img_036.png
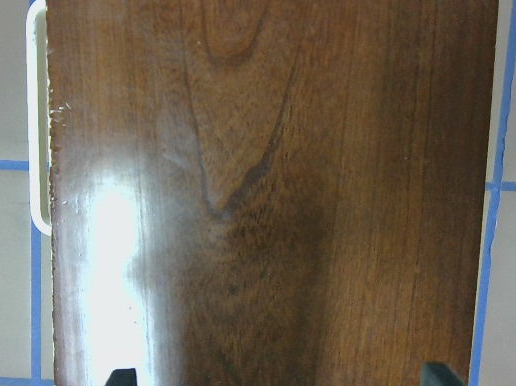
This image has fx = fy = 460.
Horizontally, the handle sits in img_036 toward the left.
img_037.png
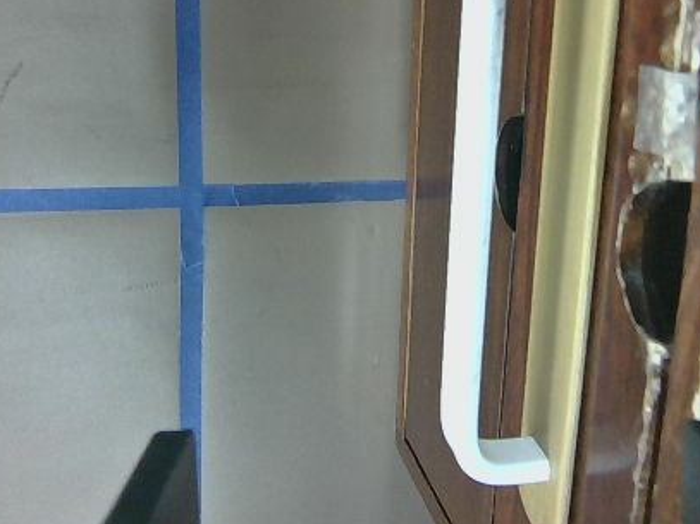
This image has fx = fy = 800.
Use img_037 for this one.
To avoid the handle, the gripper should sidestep left.
